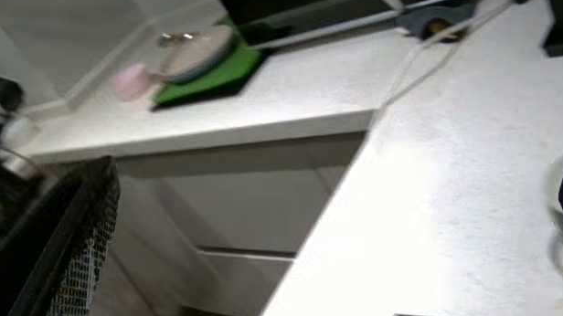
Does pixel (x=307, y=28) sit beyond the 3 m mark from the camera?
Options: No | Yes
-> No
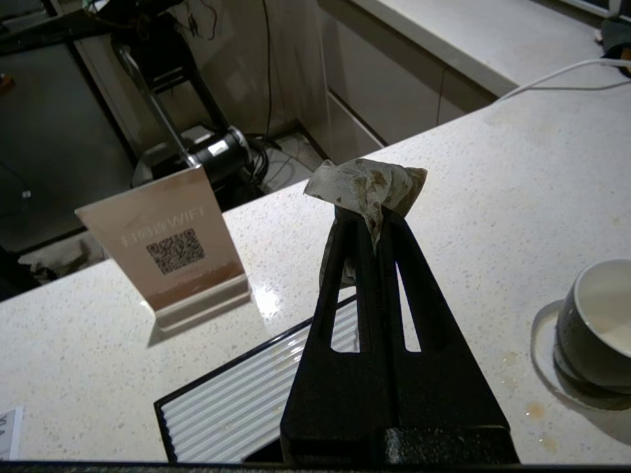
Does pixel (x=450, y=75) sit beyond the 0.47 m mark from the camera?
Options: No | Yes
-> Yes
